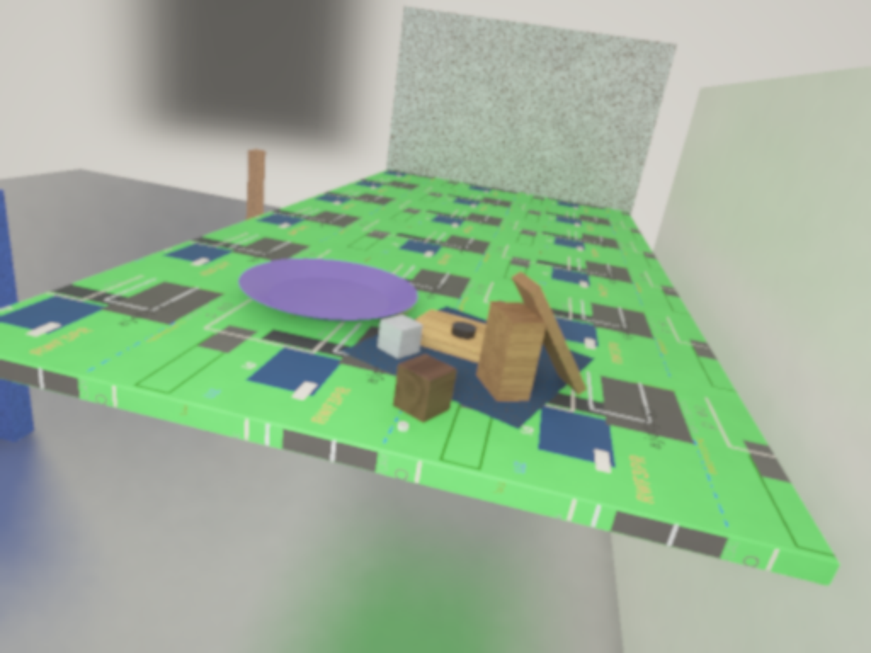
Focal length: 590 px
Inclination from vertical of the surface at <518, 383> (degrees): 0 deg
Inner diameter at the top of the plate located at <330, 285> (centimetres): 26.3 centimetres
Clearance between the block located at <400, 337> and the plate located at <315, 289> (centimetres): 3.1 centimetres
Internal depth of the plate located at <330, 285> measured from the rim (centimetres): 2.0 centimetres
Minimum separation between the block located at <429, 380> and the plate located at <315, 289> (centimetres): 16.4 centimetres
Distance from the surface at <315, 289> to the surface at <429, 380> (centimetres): 39.3 centimetres
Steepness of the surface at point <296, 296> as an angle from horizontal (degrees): 0 deg
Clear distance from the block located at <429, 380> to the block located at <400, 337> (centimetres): 9.0 centimetres
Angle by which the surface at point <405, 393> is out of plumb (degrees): 0 deg
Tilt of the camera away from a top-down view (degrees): 68 deg
